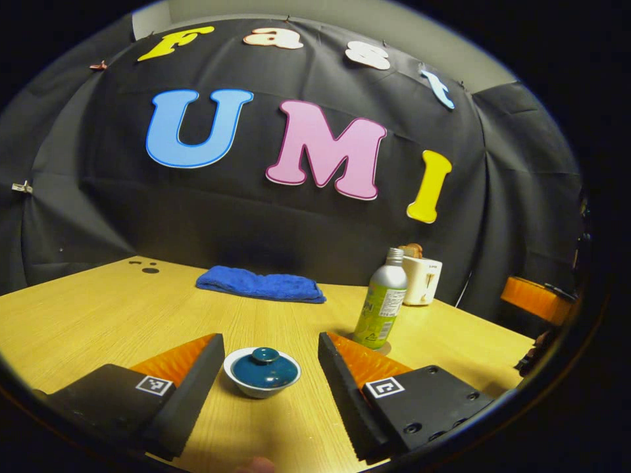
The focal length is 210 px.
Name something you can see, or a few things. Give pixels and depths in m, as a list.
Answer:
- blue folded cloth [262,285]: 0.508 m
- lid knob [266,356]: 0.152 m
- teacup [262,383]: 0.129 m

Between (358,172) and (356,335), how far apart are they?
1.722 ft

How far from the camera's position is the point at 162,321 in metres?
0.236

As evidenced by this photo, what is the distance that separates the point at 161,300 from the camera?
0.994 feet

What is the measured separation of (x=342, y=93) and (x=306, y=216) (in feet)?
1.755

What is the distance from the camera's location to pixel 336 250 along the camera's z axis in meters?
0.662

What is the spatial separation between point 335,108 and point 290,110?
0.520ft

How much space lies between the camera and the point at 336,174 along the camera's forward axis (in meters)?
0.612

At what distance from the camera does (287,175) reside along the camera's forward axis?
58.0 centimetres

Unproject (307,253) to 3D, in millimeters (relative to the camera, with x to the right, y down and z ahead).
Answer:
(-23, 60, 642)

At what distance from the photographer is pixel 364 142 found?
2.016 feet

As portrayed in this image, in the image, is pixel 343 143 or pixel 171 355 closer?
pixel 171 355

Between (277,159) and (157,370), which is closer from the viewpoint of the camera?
(157,370)

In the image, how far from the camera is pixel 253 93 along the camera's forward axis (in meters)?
0.506

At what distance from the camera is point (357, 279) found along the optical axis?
706 millimetres

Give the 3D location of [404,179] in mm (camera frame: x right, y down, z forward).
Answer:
(319, -220, 664)

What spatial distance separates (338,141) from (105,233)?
0.843m

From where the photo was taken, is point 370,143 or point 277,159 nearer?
point 277,159
